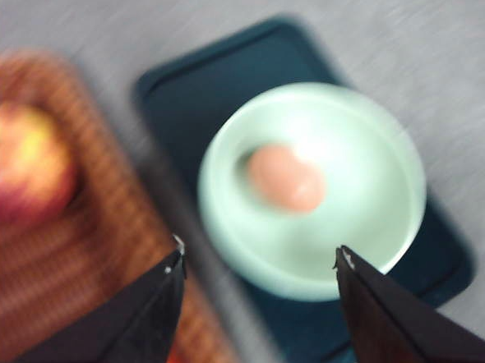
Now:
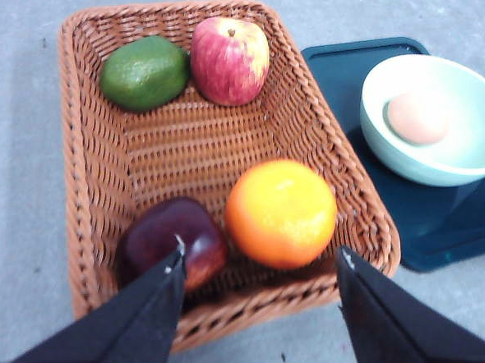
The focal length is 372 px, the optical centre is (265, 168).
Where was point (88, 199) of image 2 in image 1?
out of view
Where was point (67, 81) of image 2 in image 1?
out of view
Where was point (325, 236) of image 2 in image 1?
out of view
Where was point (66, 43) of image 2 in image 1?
out of view
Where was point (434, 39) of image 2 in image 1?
[321, 6]
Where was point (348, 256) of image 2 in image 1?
on the gripper
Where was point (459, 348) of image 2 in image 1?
on the gripper
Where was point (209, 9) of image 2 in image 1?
out of view
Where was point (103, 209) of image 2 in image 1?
out of view
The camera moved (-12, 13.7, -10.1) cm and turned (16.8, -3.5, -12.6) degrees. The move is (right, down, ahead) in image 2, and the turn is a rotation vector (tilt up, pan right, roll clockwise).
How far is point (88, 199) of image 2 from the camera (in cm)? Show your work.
Same point in image 1: out of view, so can't triangulate
Estimated depth ≈ 23.3 cm
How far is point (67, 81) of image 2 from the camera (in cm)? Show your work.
Same point in image 1: out of view, so can't triangulate
Estimated depth ≈ 28.2 cm
